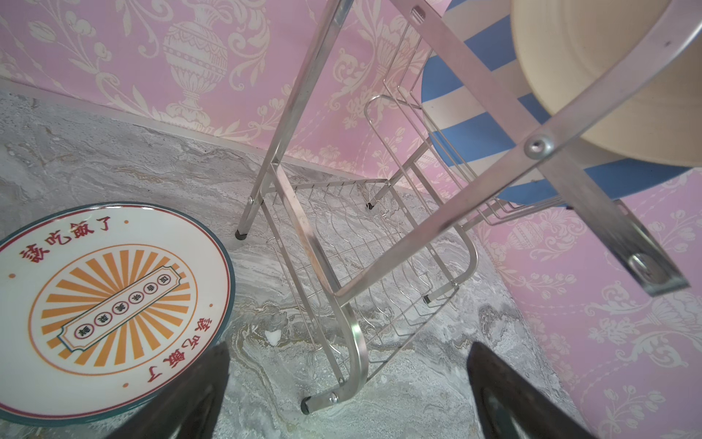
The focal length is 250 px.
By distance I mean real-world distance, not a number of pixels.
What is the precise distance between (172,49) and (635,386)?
1122mm

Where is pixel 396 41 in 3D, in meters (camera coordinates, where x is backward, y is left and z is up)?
(-0.423, -0.083, 0.281)

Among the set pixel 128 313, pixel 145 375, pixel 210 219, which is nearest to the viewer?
pixel 145 375

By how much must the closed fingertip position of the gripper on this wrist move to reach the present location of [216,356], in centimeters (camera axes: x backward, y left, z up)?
(1.0, 4.6, 0.5)

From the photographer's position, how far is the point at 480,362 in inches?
3.48

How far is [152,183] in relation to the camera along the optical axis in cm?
33.8

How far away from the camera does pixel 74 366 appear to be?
0.209 meters

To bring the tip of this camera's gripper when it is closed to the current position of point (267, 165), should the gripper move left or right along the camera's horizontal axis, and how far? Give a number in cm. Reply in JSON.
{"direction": "left", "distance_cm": 8.8}

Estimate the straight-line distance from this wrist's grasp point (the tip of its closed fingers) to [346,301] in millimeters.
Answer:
114

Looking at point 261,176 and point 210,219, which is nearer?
point 261,176

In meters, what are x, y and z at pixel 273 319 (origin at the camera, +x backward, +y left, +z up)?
(-0.327, 0.100, -0.129)

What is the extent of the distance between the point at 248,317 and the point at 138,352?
107 millimetres

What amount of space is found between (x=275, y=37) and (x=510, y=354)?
76.7cm

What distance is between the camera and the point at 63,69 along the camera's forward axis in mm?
335

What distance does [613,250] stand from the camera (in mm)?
105

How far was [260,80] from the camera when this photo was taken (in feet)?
1.364

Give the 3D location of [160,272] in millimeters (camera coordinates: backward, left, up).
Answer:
(-281, 215, -61)

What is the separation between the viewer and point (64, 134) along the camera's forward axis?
0.312 m

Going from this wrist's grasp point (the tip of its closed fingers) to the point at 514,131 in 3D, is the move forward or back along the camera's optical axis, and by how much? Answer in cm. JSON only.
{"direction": "forward", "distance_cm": 2.3}

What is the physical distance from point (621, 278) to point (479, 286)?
33.1 centimetres

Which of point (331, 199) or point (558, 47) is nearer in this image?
point (558, 47)

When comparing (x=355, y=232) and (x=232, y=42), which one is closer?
(x=232, y=42)

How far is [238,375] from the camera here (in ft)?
0.896

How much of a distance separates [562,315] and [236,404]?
2.772 feet

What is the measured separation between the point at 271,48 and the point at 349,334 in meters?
0.399

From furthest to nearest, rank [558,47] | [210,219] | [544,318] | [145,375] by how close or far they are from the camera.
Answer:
[544,318]
[210,219]
[145,375]
[558,47]

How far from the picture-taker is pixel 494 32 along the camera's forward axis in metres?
0.202
